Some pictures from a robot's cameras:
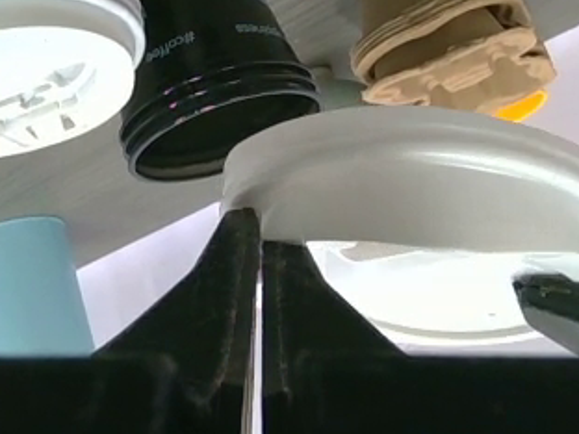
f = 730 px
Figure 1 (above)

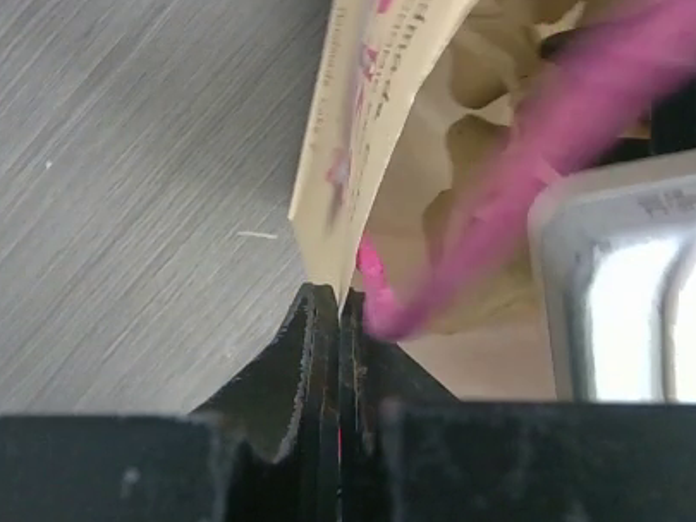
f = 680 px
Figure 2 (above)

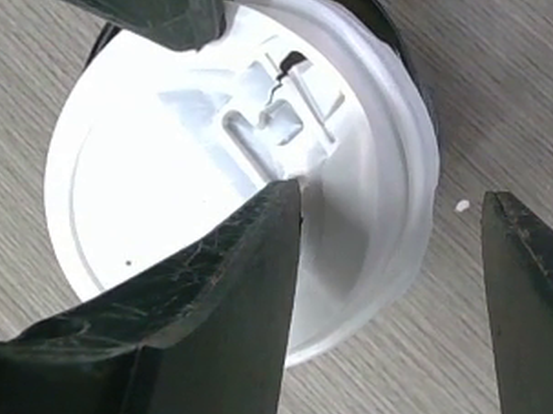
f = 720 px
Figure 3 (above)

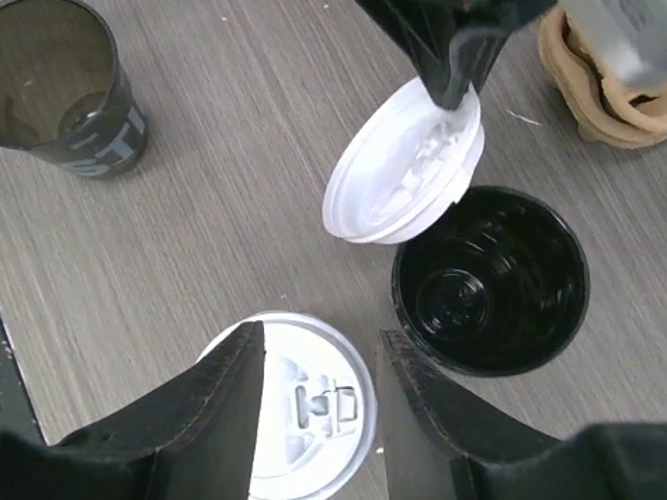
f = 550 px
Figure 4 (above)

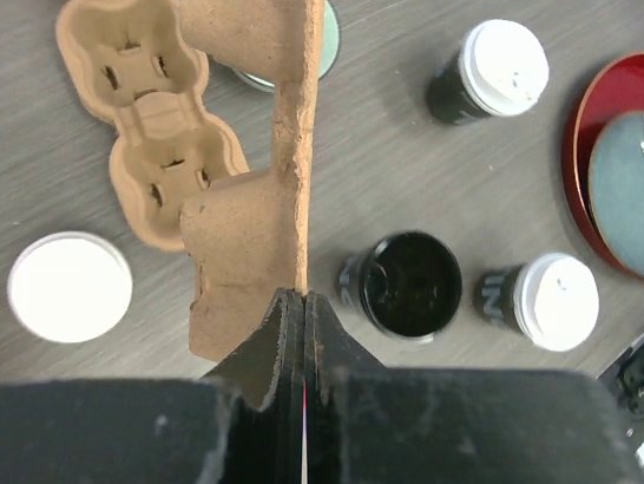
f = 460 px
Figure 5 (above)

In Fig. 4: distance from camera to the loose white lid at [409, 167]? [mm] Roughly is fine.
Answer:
257 millimetres
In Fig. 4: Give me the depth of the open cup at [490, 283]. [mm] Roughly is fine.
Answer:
330 millimetres
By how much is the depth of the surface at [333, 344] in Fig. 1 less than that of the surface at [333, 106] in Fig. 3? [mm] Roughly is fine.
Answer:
65 millimetres
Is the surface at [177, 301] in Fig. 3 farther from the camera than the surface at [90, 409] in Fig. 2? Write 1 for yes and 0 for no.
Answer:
0
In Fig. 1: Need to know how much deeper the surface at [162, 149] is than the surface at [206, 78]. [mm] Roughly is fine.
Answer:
64 millimetres
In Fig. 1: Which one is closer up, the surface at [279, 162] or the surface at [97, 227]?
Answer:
the surface at [279, 162]
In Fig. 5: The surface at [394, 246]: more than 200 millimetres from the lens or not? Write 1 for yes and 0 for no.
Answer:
1
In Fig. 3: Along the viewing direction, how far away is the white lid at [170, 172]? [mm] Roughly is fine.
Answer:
165 millimetres
